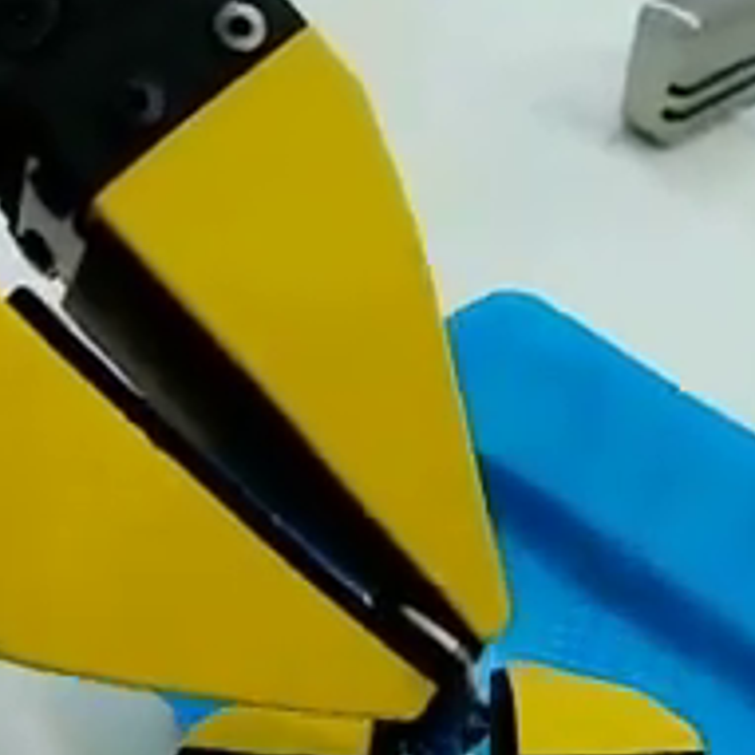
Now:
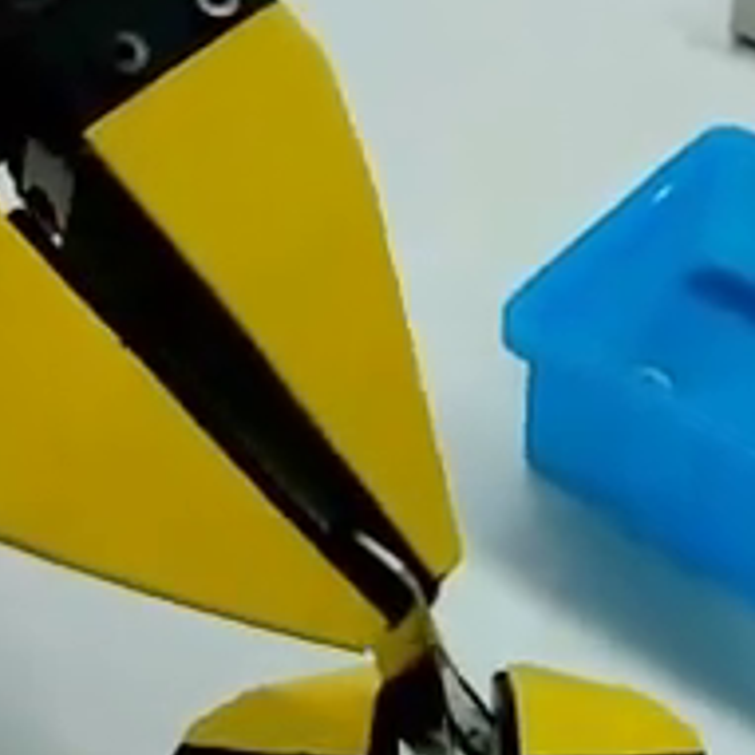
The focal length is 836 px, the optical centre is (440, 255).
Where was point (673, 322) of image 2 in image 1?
hidden
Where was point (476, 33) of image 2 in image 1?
hidden
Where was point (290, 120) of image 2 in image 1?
moved
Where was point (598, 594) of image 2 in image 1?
out of view
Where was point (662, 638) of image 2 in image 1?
out of view
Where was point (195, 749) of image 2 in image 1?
on the gripper
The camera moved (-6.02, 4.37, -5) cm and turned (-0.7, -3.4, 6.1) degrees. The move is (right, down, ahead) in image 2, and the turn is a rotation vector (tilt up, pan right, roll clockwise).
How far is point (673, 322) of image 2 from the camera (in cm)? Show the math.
In image 1: hidden, so can't triangulate
Depth by eye ≈ 25.6 cm
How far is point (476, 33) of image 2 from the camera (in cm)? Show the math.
In image 1: hidden, so can't triangulate
Depth by eye ≈ 45.0 cm
